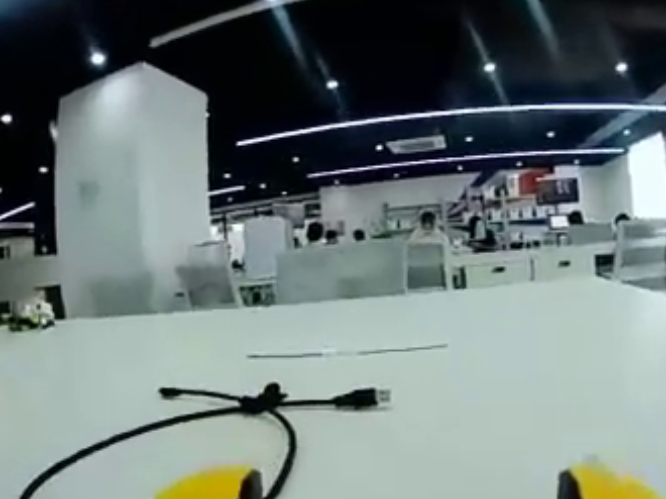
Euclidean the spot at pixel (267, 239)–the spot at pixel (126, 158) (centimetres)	134.1
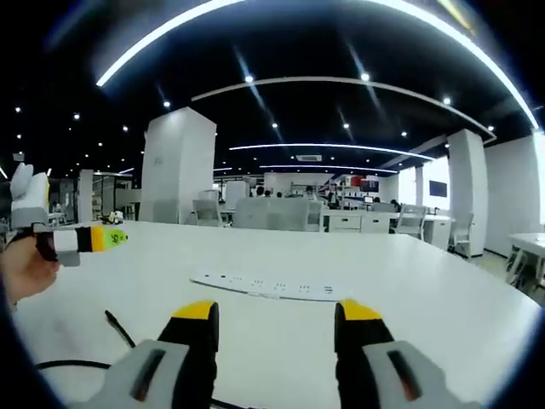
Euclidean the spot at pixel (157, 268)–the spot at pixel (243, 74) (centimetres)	308.7
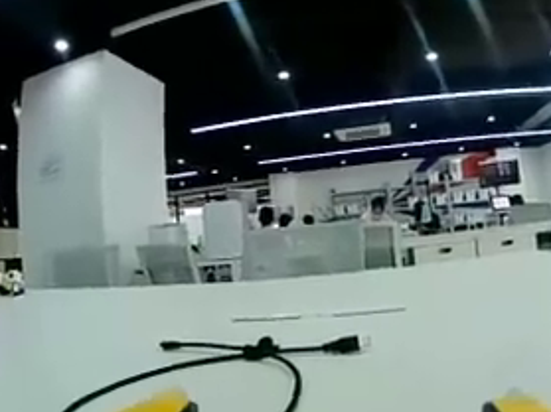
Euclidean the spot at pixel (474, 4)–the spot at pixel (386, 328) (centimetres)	396.4
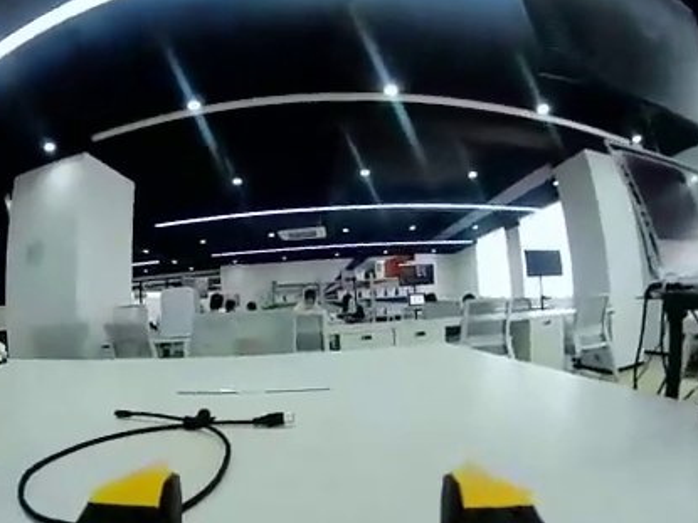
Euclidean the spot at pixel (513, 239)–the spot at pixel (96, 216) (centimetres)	621.1
